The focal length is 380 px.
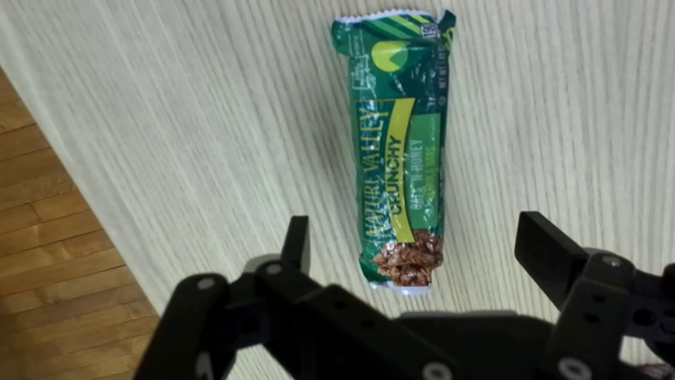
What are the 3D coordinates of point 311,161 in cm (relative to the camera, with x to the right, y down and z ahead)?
(-1.4, -1.2, 19.0)

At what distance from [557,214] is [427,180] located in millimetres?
89

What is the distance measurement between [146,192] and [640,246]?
0.880ft

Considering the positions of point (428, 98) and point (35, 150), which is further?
point (35, 150)

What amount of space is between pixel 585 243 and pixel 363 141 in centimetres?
14.5

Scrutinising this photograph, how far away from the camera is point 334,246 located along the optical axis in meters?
0.209

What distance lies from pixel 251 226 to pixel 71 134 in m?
0.094

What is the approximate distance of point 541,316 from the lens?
0.233 meters

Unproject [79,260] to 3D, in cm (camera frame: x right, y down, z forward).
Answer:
(-70.3, 20.1, 103.4)

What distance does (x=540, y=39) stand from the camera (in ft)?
0.566

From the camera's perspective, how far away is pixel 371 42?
0.505ft

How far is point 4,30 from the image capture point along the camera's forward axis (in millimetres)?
163

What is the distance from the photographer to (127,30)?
0.541 ft

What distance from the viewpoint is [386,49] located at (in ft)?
0.498

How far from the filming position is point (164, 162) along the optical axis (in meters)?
0.188

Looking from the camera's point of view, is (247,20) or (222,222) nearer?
(247,20)

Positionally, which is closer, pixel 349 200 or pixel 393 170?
pixel 393 170

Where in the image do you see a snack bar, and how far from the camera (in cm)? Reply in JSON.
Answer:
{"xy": [404, 159], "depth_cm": 16.4}
